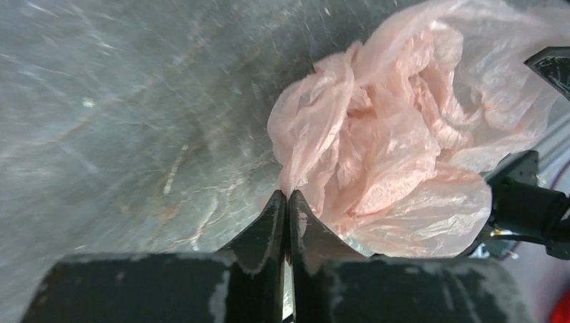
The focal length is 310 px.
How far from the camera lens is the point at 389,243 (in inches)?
6.74

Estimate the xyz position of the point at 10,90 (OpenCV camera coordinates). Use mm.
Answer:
(-132, -34, 151)

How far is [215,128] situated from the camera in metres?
0.203

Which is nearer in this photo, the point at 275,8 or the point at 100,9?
the point at 100,9

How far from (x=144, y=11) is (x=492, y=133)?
229mm

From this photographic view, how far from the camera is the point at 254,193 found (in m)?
0.226

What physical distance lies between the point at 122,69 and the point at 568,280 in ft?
2.750

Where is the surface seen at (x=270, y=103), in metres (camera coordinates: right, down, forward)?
(-0.010, -0.041, 0.219)

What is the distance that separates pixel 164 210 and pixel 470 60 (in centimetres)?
21.3

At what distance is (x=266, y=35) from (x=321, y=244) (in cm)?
16.5

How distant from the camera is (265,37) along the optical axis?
0.208 m

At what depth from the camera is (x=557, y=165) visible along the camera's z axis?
487 mm

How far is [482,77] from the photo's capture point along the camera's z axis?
7.53 inches

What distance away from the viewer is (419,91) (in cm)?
18.5

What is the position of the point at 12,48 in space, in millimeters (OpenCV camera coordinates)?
(-129, -54, 148)

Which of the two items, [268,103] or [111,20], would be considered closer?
[111,20]

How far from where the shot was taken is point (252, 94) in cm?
21.1

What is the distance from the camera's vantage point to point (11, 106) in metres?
0.152

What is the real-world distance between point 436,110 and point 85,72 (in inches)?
7.94

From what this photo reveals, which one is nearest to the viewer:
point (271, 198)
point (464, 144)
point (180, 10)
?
point (271, 198)

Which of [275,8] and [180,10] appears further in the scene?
[275,8]

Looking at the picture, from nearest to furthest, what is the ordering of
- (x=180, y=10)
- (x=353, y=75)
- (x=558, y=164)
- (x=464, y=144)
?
(x=353, y=75), (x=180, y=10), (x=464, y=144), (x=558, y=164)

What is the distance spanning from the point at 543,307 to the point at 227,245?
2.404 feet
